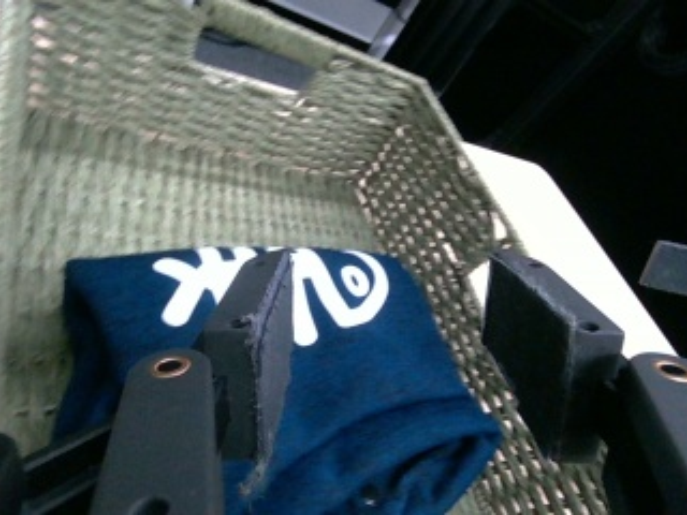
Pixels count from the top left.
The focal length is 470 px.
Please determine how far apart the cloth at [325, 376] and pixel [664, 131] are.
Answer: about 1558 mm
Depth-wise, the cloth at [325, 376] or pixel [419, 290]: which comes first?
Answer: the cloth at [325, 376]
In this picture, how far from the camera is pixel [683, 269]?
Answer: about 237 mm
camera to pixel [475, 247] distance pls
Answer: about 305 mm
